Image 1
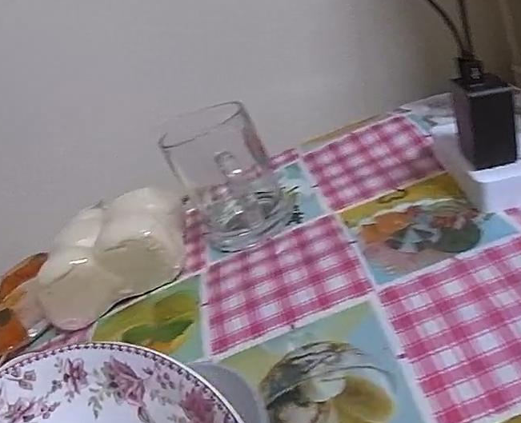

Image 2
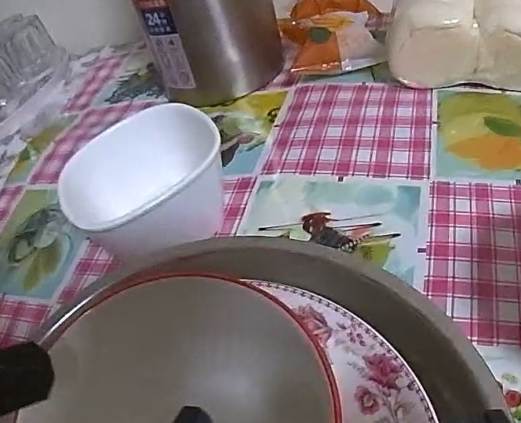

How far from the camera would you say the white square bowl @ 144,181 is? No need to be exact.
36 cm.
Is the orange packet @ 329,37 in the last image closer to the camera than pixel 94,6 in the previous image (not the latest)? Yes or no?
Yes.
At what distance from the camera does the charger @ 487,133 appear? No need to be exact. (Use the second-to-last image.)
34 cm.
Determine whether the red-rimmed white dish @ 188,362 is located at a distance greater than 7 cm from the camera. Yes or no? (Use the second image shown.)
Yes.
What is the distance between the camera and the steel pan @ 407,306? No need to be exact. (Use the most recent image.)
19 cm.
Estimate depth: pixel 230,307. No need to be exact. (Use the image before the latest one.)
38 cm.
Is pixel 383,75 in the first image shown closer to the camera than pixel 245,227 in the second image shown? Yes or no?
No.
